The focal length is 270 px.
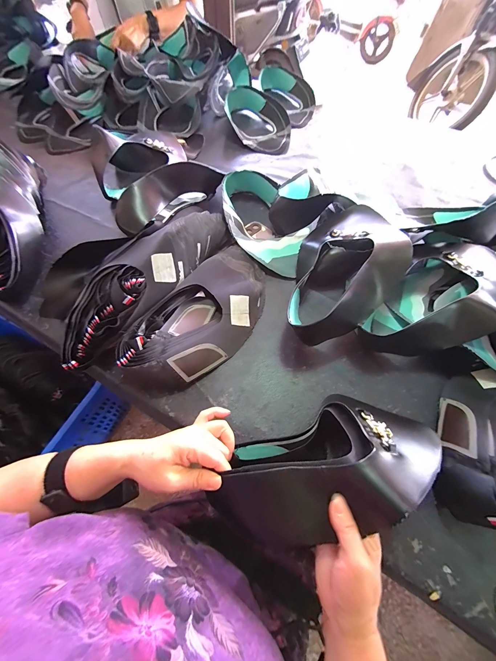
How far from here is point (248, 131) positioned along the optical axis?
0.782 meters

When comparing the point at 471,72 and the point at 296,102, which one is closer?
the point at 296,102

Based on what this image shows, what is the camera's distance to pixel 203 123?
2.555 feet

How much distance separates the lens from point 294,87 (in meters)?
0.836

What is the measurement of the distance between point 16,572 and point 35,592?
1.05 inches

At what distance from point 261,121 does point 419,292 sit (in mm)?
682

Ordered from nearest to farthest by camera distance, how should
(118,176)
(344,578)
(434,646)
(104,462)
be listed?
(344,578), (104,462), (118,176), (434,646)

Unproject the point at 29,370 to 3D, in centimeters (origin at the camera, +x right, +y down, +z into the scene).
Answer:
(-71.4, 13.0, 88.8)

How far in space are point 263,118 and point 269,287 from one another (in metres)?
0.611

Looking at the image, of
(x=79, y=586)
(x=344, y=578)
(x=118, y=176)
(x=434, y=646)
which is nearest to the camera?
(x=79, y=586)

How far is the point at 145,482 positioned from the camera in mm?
270

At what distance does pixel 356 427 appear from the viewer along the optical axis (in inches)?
12.26

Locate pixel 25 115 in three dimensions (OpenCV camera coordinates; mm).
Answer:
(-644, -623, 789)

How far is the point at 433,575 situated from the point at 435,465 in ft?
0.415

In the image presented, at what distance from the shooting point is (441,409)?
36.9 centimetres

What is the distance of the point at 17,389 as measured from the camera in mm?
872

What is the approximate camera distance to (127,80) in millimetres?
782

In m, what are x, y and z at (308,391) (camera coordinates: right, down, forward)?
(0.087, 0.088, 0.388)

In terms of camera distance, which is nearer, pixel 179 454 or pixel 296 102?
pixel 179 454

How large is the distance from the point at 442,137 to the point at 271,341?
259.4cm

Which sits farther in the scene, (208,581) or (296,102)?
(296,102)

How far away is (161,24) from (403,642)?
204.6cm

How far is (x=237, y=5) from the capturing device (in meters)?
1.783
